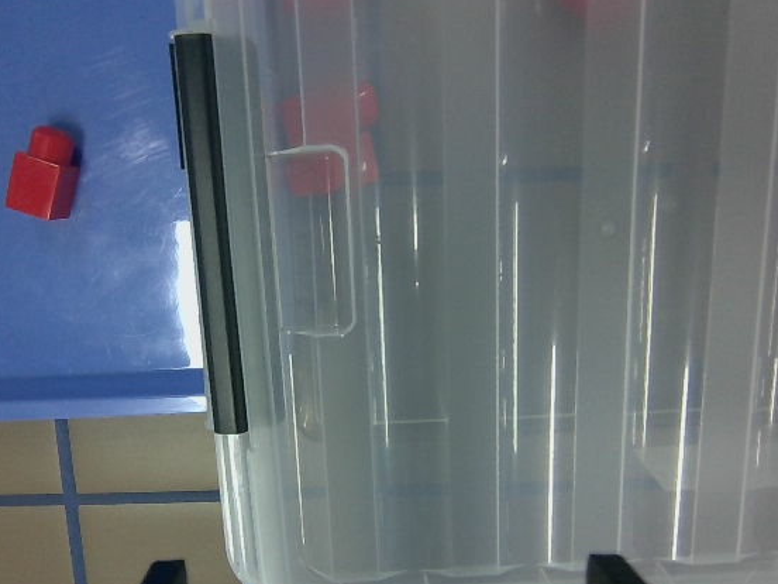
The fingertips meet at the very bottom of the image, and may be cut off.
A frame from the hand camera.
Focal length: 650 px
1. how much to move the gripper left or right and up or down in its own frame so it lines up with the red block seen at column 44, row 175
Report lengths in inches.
Left by 7.7 inches / up by 5.1 inches
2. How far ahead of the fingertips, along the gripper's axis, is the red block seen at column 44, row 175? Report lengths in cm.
26.4 centimeters
